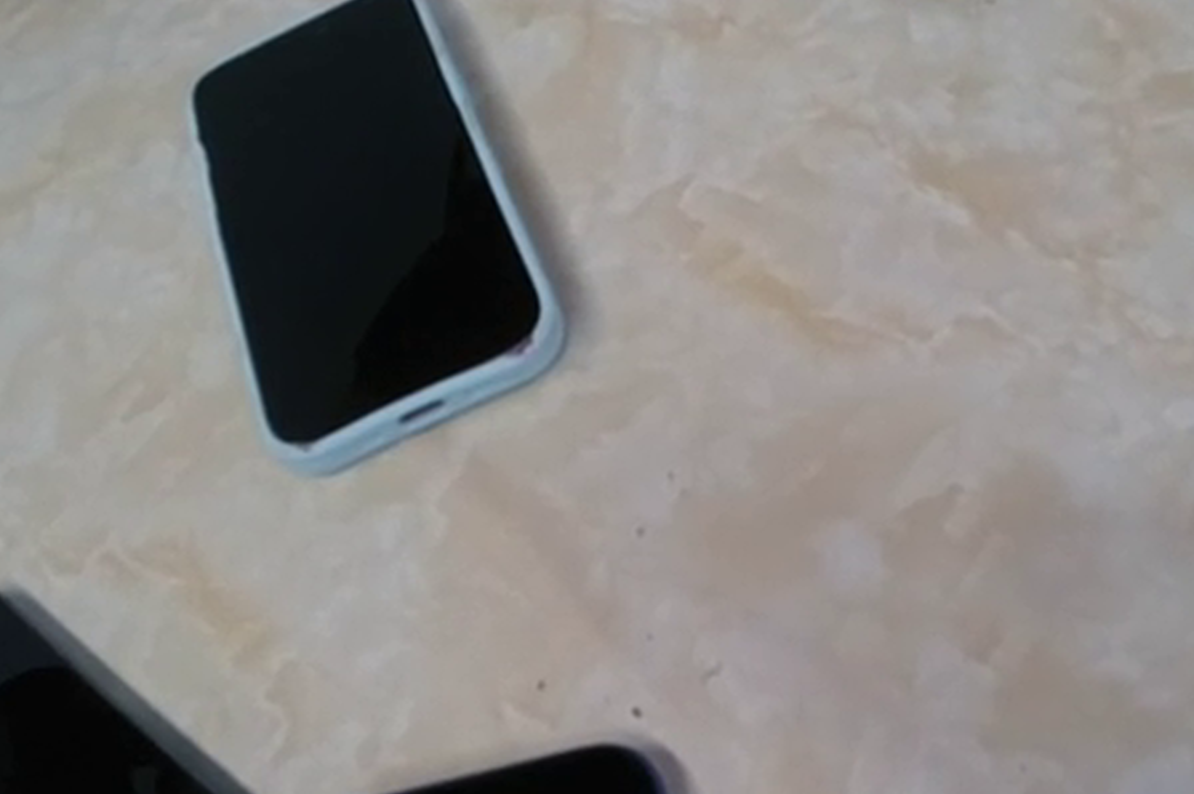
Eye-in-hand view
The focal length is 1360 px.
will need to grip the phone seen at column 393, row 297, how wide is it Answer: The true width of the phone seen at column 393, row 297 is 7.4 cm.
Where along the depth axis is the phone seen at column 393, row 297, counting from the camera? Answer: The phone seen at column 393, row 297 sits 31.5 cm from the camera.
